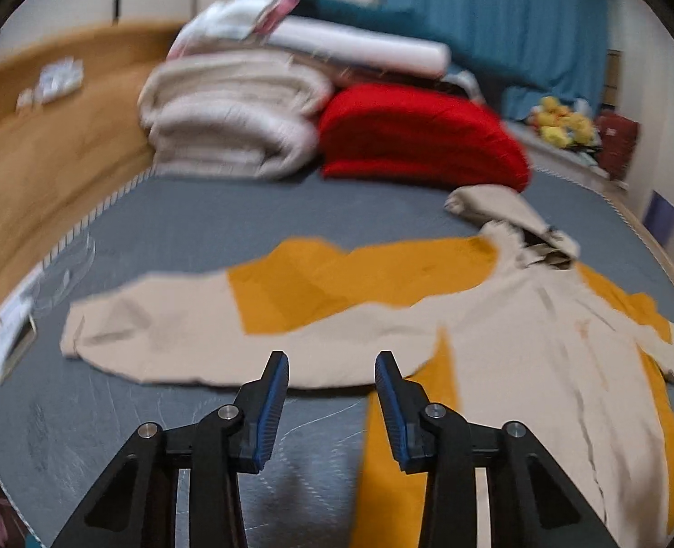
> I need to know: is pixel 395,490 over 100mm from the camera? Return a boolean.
true
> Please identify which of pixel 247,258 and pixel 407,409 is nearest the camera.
pixel 407,409
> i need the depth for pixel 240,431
70mm
